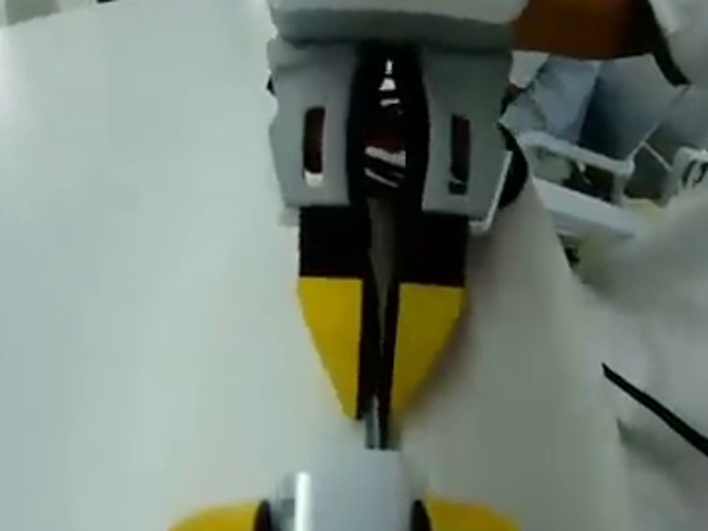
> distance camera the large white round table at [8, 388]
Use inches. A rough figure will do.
5 in
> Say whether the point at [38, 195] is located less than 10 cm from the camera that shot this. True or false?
false
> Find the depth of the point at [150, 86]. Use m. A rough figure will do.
0.30 m
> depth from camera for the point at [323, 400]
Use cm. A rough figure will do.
15 cm
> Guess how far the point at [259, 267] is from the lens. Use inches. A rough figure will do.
7 in
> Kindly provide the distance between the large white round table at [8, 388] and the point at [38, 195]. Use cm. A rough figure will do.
13 cm
